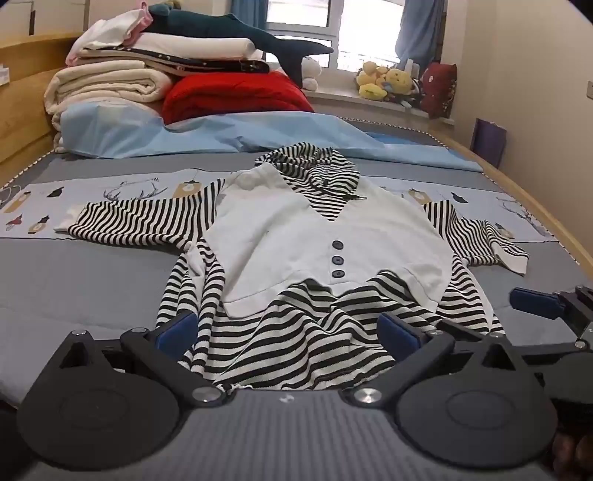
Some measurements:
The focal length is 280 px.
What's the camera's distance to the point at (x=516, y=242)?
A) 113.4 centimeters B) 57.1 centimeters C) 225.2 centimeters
B
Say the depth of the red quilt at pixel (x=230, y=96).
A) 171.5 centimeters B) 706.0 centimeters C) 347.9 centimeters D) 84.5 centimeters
D
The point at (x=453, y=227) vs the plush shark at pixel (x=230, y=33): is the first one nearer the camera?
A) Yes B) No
A
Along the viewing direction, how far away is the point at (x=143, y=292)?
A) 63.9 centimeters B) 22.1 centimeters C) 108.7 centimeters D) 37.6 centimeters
D
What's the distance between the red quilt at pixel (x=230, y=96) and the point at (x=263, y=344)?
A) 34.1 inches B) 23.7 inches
A
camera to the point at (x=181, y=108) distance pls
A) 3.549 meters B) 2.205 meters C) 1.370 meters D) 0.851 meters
D
